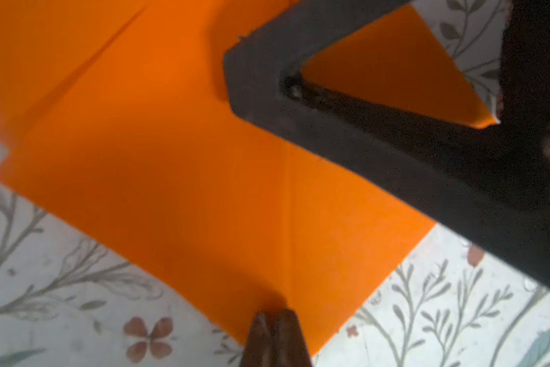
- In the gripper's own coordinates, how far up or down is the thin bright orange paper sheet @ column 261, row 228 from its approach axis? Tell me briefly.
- 2.6 centimeters up in the tool frame.
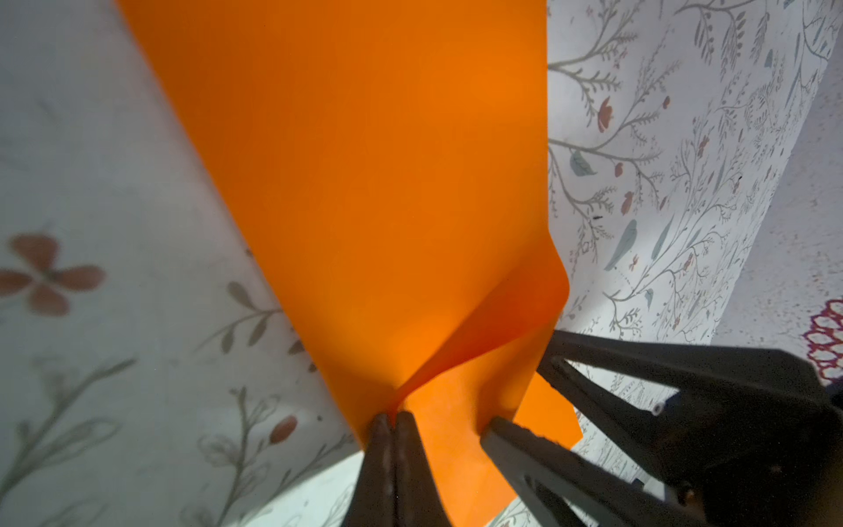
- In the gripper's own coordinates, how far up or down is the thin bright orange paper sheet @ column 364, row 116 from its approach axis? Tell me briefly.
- 8.5 centimeters up in the tool frame.
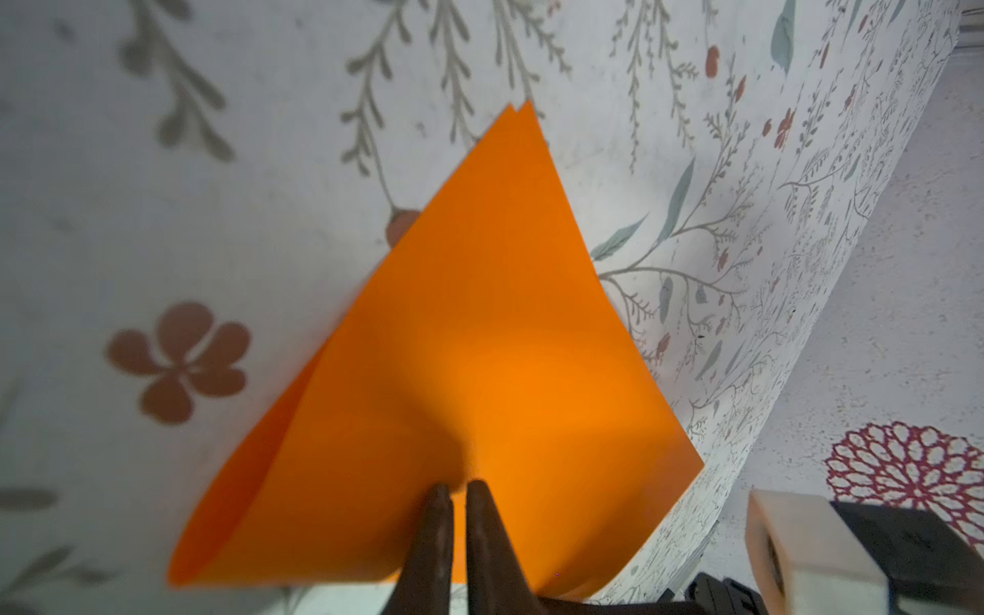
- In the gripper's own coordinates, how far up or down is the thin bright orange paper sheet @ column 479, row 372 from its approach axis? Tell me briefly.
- 3.4 centimeters up in the tool frame.
